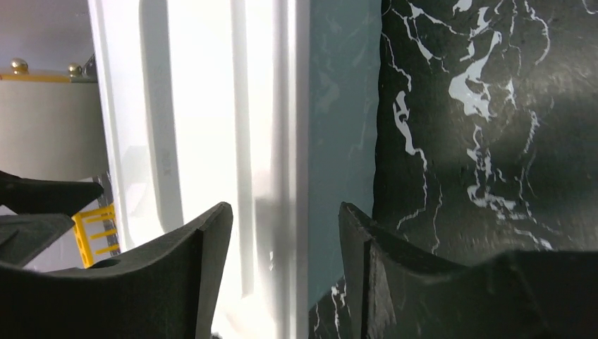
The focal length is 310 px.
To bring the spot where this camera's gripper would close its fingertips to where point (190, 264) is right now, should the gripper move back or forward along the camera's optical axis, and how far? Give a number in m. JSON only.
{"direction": "back", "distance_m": 0.058}

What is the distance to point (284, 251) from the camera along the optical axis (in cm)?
15.1

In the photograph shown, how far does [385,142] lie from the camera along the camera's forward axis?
26.7cm

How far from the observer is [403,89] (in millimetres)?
250

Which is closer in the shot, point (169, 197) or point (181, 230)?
point (181, 230)

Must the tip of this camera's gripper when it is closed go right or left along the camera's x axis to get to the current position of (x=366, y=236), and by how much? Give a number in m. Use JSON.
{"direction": "right", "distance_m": 0.029}

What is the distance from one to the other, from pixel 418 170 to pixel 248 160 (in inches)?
6.34

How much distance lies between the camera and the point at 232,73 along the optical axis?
0.147 meters

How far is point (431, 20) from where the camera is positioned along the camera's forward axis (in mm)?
228

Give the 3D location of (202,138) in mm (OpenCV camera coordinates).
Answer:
(-55, -20, 173)

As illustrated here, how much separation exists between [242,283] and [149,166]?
0.364 feet

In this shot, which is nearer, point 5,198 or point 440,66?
point 440,66

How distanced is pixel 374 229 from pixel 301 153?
0.052m

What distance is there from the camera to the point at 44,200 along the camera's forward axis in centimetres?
31.1

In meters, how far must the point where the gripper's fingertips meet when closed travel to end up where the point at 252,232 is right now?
0.023

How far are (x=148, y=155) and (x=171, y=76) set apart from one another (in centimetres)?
6.3

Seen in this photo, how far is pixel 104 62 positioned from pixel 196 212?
15.1cm

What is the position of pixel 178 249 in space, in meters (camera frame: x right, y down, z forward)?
(-0.034, 0.022, 0.086)

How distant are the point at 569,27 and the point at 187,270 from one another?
24.5 centimetres

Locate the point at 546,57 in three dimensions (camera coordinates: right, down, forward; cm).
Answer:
(15.6, -7.3, 19.1)

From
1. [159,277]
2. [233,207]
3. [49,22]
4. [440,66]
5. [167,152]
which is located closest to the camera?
[159,277]

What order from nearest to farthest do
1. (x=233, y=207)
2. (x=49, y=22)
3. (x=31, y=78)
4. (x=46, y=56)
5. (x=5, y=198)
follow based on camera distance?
(x=233, y=207)
(x=5, y=198)
(x=31, y=78)
(x=49, y=22)
(x=46, y=56)

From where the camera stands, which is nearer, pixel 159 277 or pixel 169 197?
pixel 159 277

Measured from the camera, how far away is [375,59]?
0.806ft

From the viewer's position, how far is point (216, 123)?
0.531ft

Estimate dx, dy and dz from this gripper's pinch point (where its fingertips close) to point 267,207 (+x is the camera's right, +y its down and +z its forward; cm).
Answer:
(-0.8, -0.1, -0.1)

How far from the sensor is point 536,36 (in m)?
0.192
